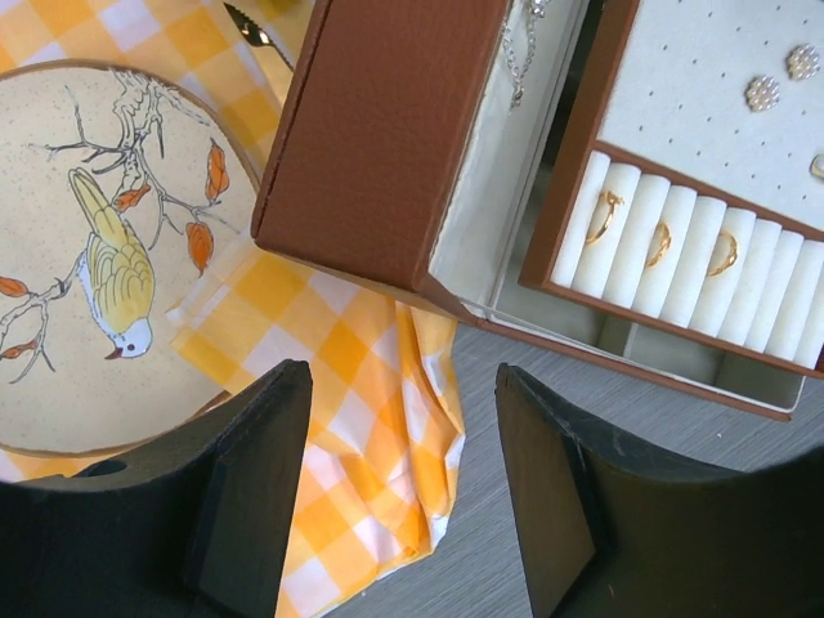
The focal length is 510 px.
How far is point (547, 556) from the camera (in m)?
0.099
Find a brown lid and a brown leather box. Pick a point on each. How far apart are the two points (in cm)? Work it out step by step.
Brown lid: pixel (390, 77), depth: about 7.4 cm
Brown leather box: pixel (407, 179), depth: about 7.3 cm
Offset in the image plane: about 1.6 cm
Depth offset = 7.4 - 7.3 = 0.1 cm
Straight-line distance = sqrt(offset in the image plane^2 + depth offset^2) = sqrt(1.6^2 + 0.1^2) = 1.6 cm
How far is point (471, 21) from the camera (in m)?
0.074
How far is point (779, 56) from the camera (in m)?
0.208
